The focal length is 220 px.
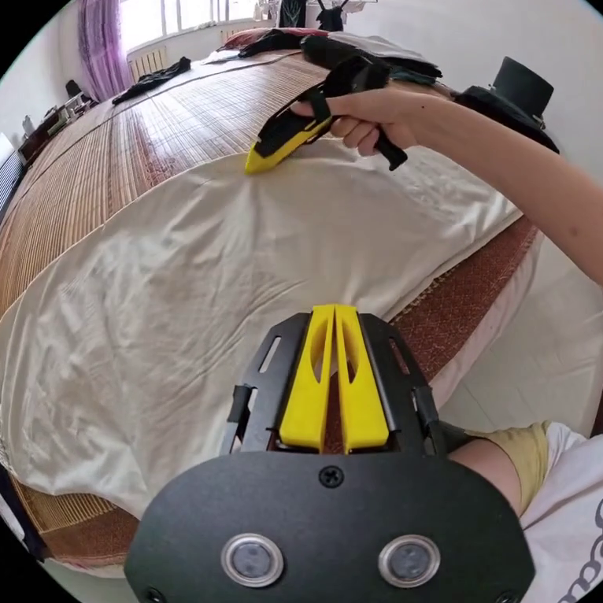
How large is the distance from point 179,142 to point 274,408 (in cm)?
56.6

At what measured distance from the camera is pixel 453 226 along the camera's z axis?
27.2 cm

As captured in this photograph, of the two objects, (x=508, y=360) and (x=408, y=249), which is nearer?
(x=408, y=249)

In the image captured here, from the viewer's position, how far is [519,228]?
292 mm

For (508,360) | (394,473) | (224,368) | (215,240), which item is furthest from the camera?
(508,360)

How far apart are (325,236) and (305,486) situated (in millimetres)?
245

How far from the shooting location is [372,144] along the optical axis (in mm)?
227

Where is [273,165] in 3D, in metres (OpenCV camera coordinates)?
(-0.045, -0.196, 0.292)

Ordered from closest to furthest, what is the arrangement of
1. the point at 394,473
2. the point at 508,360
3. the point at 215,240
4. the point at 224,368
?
the point at 394,473 < the point at 224,368 < the point at 215,240 < the point at 508,360

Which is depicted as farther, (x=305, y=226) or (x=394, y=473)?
(x=305, y=226)

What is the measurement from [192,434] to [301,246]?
0.727 feet

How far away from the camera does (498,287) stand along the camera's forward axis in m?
0.246

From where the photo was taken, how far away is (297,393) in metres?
0.076

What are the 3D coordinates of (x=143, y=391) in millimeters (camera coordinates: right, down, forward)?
(-161, 87, 183)

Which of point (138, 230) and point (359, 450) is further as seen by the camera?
point (138, 230)

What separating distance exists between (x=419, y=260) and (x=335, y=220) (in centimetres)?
11.6

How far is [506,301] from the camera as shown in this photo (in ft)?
0.839

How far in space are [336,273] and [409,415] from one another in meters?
0.186

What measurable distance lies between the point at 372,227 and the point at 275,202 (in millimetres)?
129

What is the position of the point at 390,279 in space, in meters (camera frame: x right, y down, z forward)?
(0.097, -0.025, 0.233)

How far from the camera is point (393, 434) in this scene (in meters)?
0.059

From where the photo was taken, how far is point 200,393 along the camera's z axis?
0.186m

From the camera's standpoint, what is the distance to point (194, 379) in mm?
191
